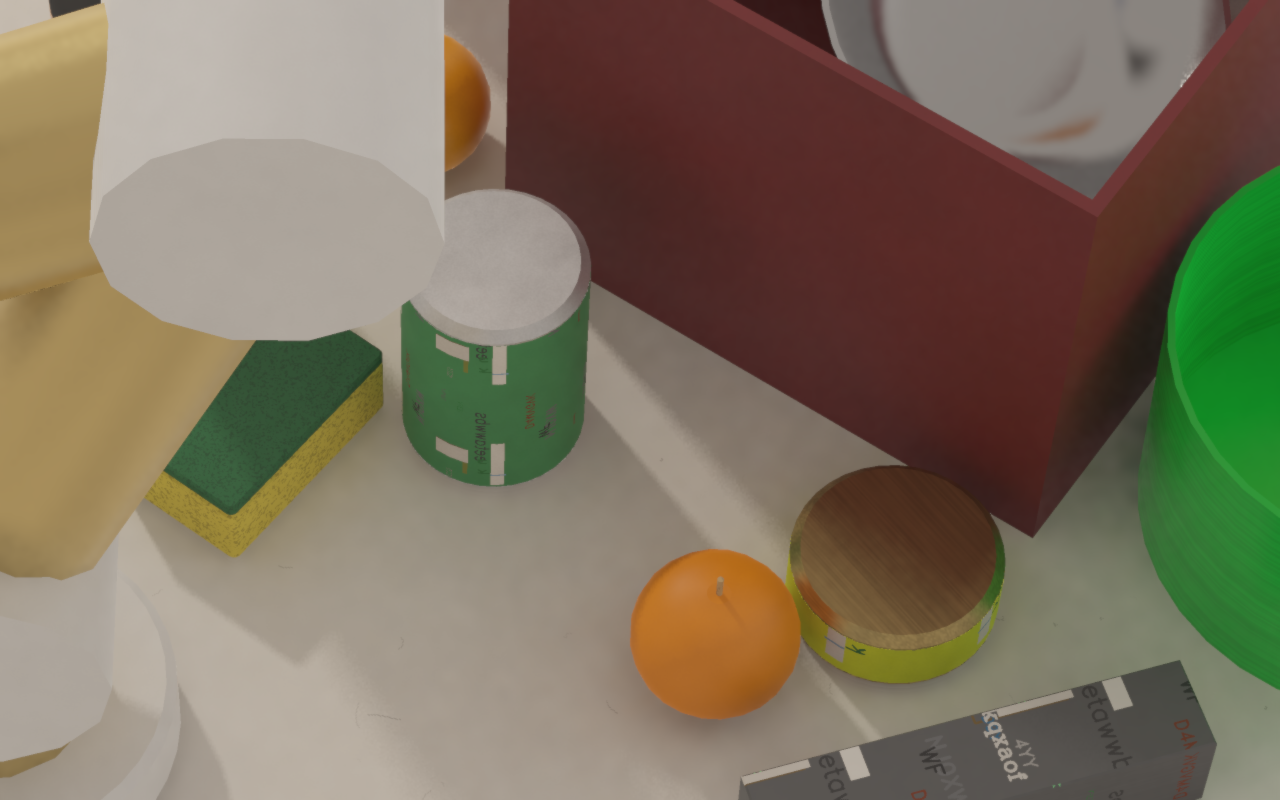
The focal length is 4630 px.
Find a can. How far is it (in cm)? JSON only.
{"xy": [895, 574], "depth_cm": 180.7}
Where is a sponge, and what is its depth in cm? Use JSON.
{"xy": [269, 435], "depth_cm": 182.8}
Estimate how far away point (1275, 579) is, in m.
1.766
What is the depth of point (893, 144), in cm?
172.1
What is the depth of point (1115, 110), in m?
1.890
